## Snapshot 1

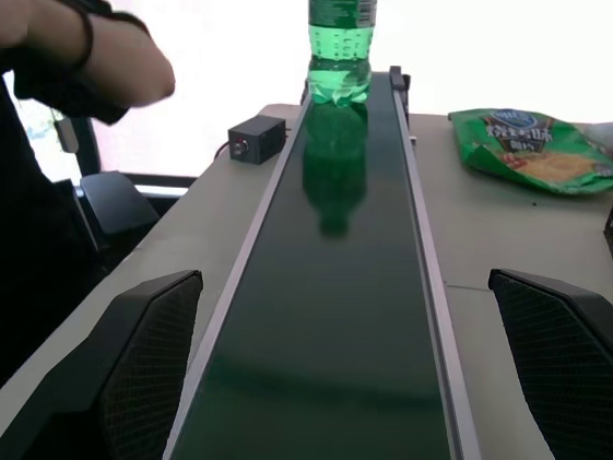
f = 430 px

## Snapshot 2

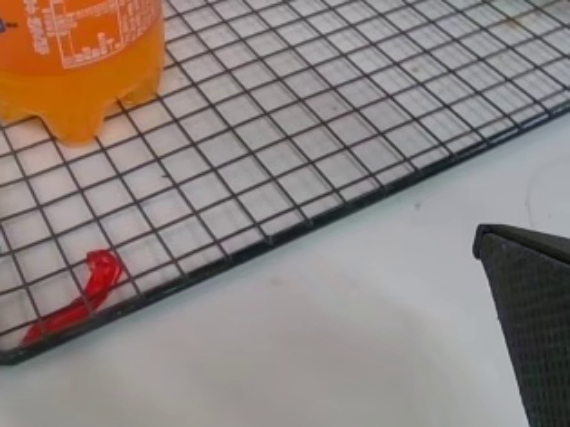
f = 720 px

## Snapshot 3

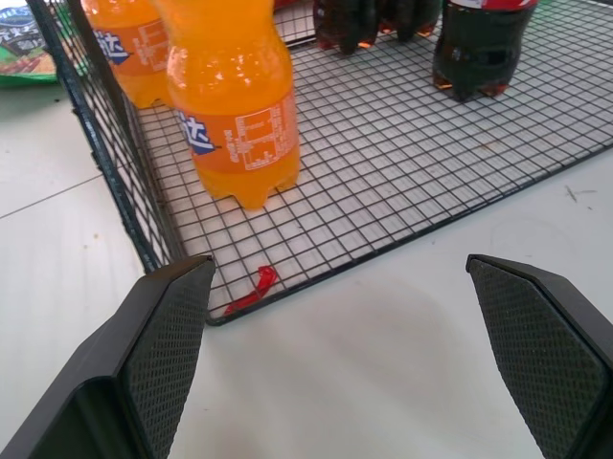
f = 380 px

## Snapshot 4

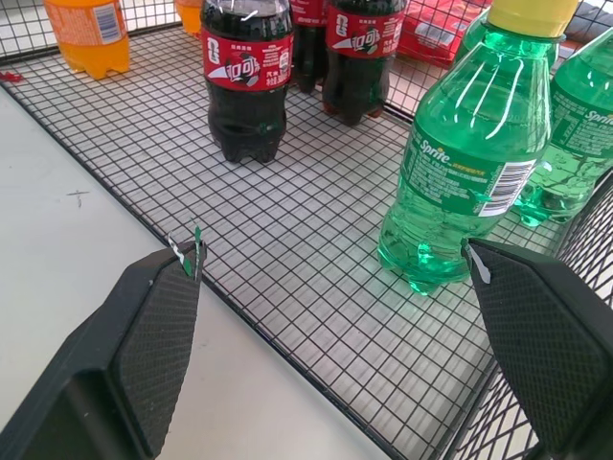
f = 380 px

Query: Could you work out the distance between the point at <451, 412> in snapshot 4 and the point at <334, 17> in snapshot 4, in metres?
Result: ~0.282 m
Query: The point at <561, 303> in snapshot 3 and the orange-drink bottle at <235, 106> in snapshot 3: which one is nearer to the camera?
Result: Looks like the point at <561, 303> in snapshot 3.
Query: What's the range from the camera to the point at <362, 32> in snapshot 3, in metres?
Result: Approximately 0.322 m.
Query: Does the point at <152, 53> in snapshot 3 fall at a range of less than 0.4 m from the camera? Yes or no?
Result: yes
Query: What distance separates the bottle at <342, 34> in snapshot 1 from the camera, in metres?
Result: The bottle at <342, 34> in snapshot 1 sits about 0.375 m away.
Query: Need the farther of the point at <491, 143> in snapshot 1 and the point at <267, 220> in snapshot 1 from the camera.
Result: It would be the point at <491, 143> in snapshot 1.
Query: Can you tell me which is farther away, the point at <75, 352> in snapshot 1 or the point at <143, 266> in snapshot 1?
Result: The point at <143, 266> in snapshot 1 is further.
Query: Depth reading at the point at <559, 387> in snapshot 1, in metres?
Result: I'd estimate 0.074 m.
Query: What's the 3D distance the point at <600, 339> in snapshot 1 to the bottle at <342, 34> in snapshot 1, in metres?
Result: My estimate is 0.362 m.
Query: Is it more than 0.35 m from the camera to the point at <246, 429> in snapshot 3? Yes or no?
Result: no
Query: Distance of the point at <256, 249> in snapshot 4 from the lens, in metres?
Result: Somewhere near 0.247 m.
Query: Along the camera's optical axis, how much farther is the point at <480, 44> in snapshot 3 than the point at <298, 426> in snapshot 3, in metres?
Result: Approximately 0.103 m.
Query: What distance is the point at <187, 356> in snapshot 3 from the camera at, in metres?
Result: 0.083 m, roughly.
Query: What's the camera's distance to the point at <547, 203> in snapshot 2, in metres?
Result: Depth: 0.207 m.
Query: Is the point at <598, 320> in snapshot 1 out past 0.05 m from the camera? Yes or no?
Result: yes
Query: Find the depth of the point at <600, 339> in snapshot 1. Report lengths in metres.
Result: 0.065 m from the camera.
